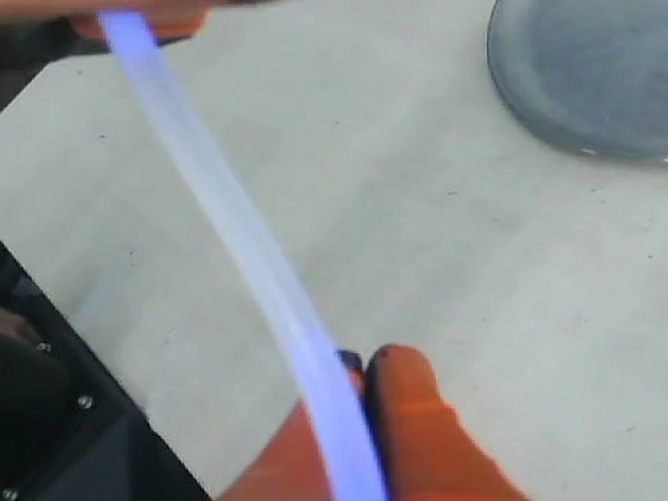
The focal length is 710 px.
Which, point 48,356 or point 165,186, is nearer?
point 48,356

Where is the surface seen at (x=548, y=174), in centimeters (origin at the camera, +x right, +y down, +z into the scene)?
(12.8, -4.5, 41.9)

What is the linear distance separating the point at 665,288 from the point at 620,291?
2.1 cm

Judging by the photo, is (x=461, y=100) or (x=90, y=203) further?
(x=90, y=203)

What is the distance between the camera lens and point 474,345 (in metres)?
0.387

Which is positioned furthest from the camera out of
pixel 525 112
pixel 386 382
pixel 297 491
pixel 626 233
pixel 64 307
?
pixel 64 307

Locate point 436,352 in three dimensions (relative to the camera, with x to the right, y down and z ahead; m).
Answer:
(0.057, 0.056, 0.397)

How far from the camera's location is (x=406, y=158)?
0.485m

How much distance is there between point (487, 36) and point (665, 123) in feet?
0.486

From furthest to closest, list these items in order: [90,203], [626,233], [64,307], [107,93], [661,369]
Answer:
1. [107,93]
2. [90,203]
3. [64,307]
4. [626,233]
5. [661,369]

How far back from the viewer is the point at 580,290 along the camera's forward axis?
0.372 metres

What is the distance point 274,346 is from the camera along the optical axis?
1.504ft

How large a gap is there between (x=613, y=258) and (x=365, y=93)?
0.801 feet

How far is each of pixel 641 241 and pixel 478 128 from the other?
0.140 meters

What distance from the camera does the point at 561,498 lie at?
32.7 centimetres

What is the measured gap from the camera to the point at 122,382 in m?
0.511

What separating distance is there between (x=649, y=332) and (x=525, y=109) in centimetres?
16.6

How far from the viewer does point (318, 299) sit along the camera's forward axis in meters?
0.460

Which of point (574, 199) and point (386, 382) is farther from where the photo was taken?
point (574, 199)

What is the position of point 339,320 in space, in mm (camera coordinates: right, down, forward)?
(4, 43, 443)

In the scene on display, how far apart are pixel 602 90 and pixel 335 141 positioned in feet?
0.637

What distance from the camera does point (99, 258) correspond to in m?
0.603

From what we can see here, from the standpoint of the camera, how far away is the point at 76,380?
0.499 m
